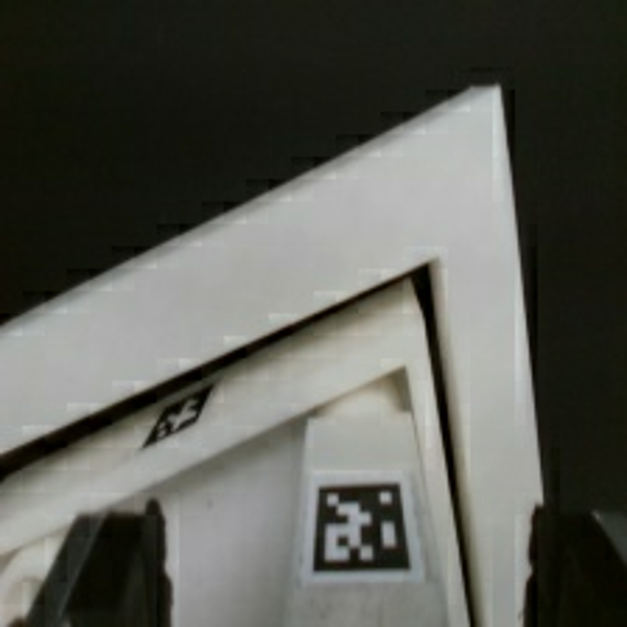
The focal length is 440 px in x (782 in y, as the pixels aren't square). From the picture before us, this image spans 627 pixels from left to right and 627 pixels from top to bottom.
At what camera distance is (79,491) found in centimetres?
12.9

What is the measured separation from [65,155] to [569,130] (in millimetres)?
161

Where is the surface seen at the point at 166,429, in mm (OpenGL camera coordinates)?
(-44, -20, -129)

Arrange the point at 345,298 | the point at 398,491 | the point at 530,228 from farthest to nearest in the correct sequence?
the point at 530,228, the point at 345,298, the point at 398,491

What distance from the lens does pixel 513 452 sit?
124 mm

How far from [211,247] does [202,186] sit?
3.0 centimetres

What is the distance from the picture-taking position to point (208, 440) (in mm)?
123

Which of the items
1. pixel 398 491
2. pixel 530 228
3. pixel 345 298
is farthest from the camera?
pixel 530 228

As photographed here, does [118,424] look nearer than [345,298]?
No

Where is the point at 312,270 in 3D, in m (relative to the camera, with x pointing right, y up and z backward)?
(-0.002, 0.006, -0.118)

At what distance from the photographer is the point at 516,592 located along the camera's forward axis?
0.428 feet

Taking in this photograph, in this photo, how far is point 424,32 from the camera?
135 mm

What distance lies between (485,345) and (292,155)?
6.7cm

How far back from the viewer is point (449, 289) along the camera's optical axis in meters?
0.117

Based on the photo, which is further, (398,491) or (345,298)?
(345,298)

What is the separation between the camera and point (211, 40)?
139 millimetres

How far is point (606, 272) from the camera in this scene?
0.141m

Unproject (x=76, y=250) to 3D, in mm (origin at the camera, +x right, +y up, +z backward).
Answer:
(-82, 11, -151)

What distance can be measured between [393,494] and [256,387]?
46mm

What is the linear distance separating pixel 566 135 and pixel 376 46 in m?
0.060

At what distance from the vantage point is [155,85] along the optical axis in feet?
0.467

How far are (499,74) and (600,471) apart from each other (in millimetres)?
84
